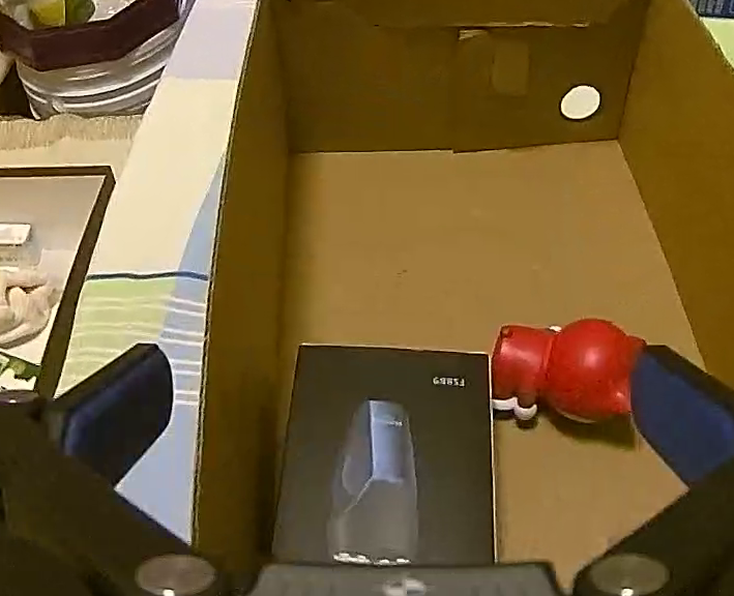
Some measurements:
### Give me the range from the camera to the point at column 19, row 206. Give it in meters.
0.74

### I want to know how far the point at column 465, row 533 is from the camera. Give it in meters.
0.27

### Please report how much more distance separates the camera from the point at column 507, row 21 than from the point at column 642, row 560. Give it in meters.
0.32

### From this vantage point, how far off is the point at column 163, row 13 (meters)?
1.06

